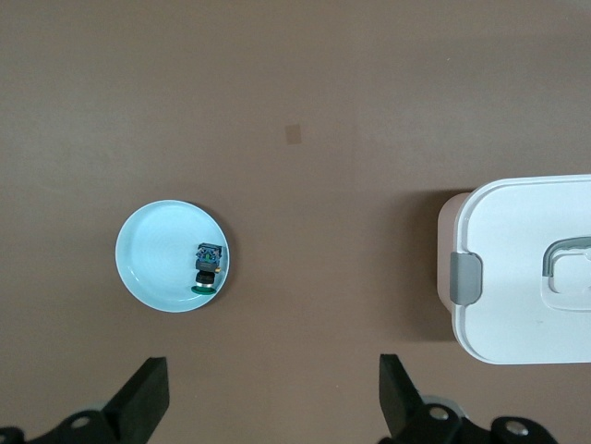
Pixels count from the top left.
Q1. What's the distance from my viewpoint to the spot at pixel column 457, row 402? Tell me briefly.
A1. Around 62.0cm.

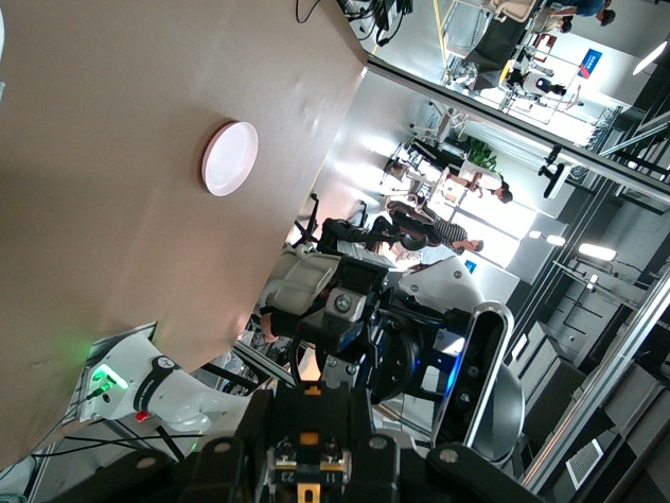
Q2. What's the distance from my viewpoint to the spot at pixel column 247, row 203? Tell me briefly.
A2. Around 116.1cm.

